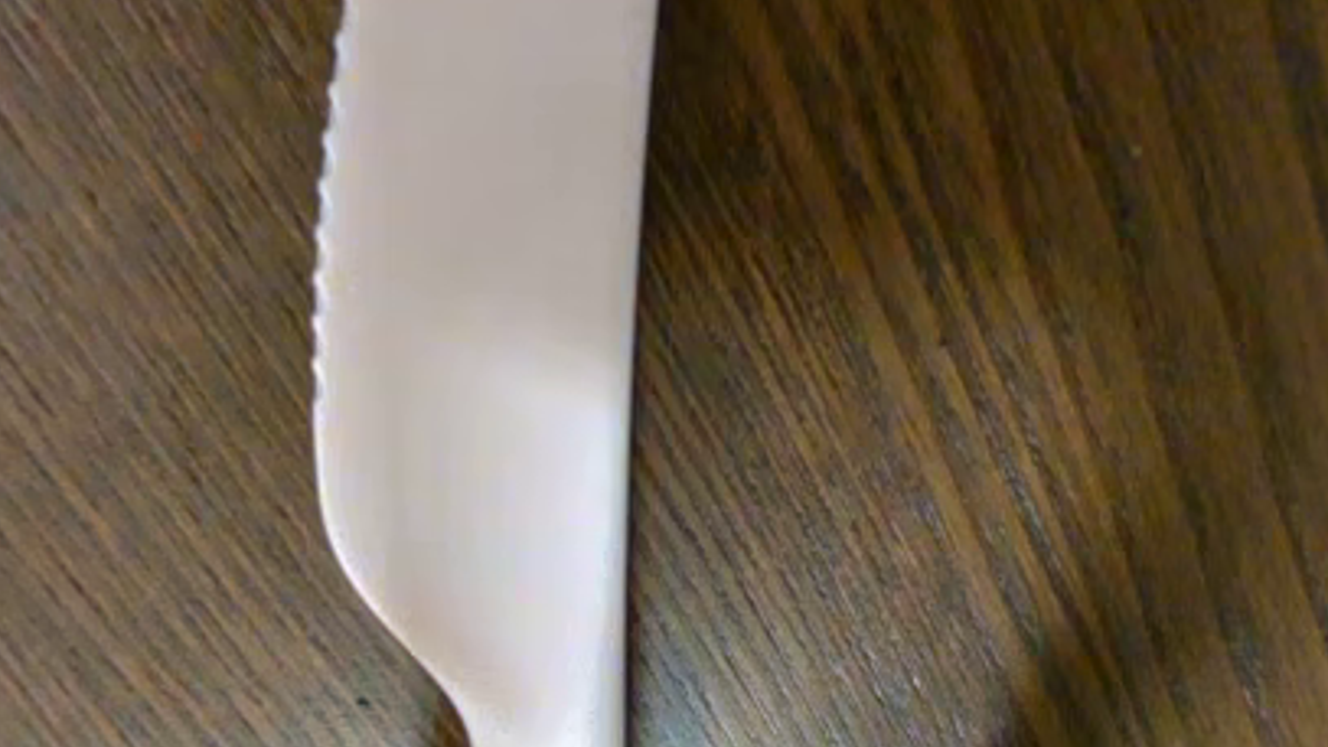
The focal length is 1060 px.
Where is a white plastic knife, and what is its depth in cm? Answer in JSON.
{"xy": [481, 190], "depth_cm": 7.2}
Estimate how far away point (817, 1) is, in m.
0.07
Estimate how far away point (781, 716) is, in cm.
9.0
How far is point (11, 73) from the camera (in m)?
0.07
